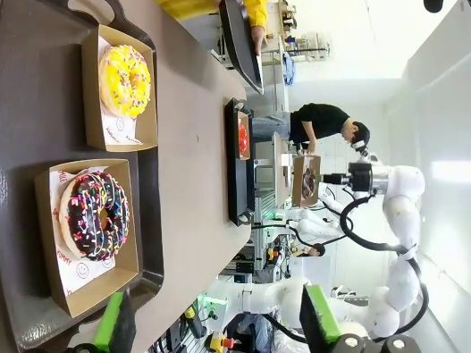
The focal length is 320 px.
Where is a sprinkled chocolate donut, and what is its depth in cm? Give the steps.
Location: (93, 193)
Opposite edges: (94, 172), (94, 260)
Size in the image = 260 - 172 = 88 px
Real size ≈ 8.9 cm
Distance = focal length × real size / size in the image = 320 × 8.9 / 88 = 32.4 cm
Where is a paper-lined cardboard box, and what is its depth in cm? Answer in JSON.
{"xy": [83, 282], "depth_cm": 32.8}
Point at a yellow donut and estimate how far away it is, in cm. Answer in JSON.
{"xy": [122, 70], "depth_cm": 35.1}
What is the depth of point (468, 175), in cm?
228.4
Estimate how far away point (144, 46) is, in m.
0.41
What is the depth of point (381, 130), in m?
4.32
